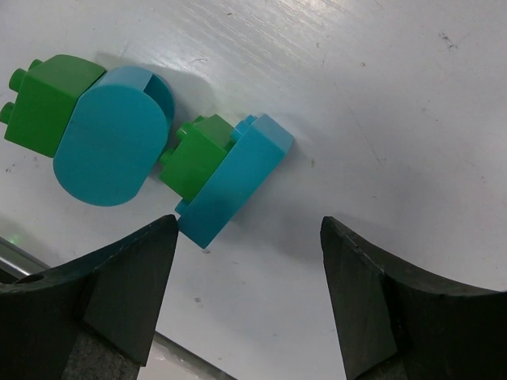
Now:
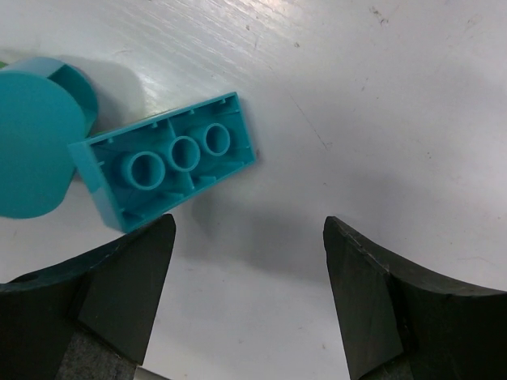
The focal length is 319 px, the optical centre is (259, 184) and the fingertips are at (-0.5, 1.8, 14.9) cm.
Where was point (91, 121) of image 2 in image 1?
[169, 127]
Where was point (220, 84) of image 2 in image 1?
[285, 96]
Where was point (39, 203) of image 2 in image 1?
[118, 195]
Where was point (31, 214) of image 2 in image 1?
[111, 203]
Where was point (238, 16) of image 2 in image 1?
[310, 34]
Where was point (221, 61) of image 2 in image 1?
[288, 75]
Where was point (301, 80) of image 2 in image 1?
[363, 97]
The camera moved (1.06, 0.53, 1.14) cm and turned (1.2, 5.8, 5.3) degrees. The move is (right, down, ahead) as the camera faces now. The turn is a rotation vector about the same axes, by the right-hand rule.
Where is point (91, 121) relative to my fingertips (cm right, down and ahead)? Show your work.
In image 1: (169, 127)
Lens distortion: small
Corrected for the turn = (169, 127) rotated by (-1.2, -5.8, -5.3) degrees = (129, 142)
Disparity in x = 129 - 91 = 38 px
Pixels from centre = 129 - 259 = -130 px
Depth = (focal length · move right - pixels from centre · move ahead) / disparity = (319 · 1.06 - (-130) · 1.14) / 38 = (338.14 - (-148.2)) / 38 = 486.34 / 38 = 12.8 cm
Right of the camera = (x - centre x) · depth / focal length = (91 - 259) · 12.8 / 319 = -6.7 cm
Down from the camera = (y - centre y) · depth / focal length = (121 - 184) · 12.8 / 319 = -2.5 cm
Offset = (right, down, depth) - fingertips = (-6.7, -2.5, 12.8) - (-0.5, 1.8, 14.9) = (-6.2, -4.3, -2.1) cm
Between the fingers? no
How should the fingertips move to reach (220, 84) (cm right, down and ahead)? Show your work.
In image 1: (285, 96)
Lens distortion: small
Corrected for the turn = (285, 96) rotated by (-1.2, -5.8, -5.3) degrees = (245, 103)
Disparity in x = 245 - 220 = 25 px
Pixels from centre = 245 - 259 = -14 px
Depth = (focal length · move right - pixels from centre · move ahead) / disparity = (319 · 1.06 - (-14) · 1.14) / 25 = (338.14 - (-15.96)) / 25 = 354.1 / 25 = 14.2 cm
Right of the camera = (x - centre x) · depth / focal length = (220 - 259) · 14.2 / 319 = -1.7 cm
Down from the camera = (y - centre y) · depth / focal length = (84 - 184) · 14.2 / 319 = -4.5 cm
Offset = (right, down, depth) - fingertips = (-1.7, -4.5, 14.2) - (-0.5, 1.8, 14.9) = (-1.2, -6.3, -0.7) cm
Between the fingers? no
